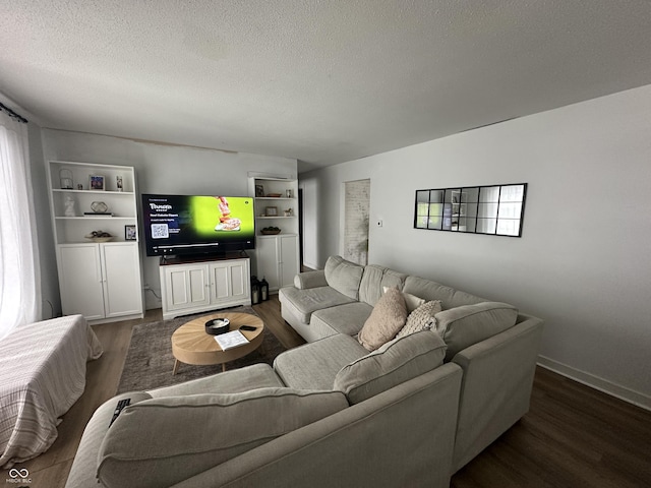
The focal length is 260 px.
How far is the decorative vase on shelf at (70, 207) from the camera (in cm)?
314.5
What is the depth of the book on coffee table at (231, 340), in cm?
212.7
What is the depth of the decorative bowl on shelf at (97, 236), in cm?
324.4
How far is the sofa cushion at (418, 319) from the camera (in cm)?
169.8
